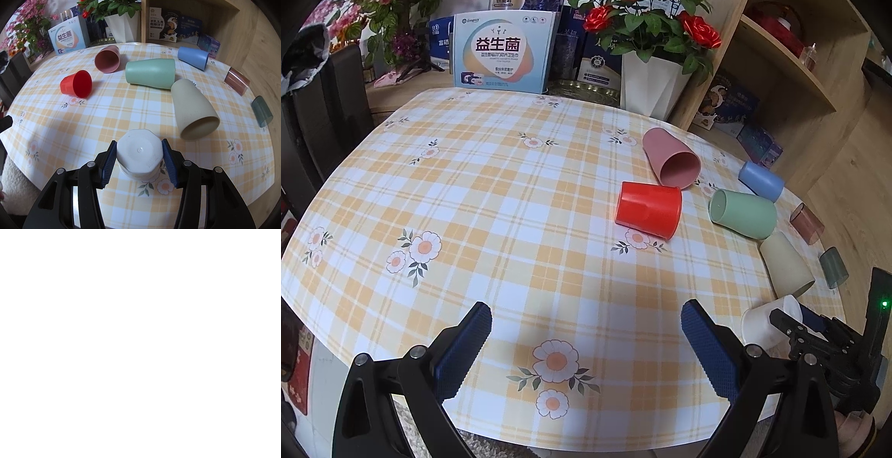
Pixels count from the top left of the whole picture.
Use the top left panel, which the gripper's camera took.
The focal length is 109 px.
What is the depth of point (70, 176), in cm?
6.3
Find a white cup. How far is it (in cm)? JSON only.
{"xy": [139, 155], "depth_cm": 10.1}
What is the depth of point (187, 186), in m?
0.052
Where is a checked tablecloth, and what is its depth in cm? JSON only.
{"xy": [105, 109], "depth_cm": 21.8}
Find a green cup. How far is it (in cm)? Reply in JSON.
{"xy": [151, 75], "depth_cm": 21.1}
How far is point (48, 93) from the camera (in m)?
0.259
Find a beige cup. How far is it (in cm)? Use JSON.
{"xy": [193, 109], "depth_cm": 14.1}
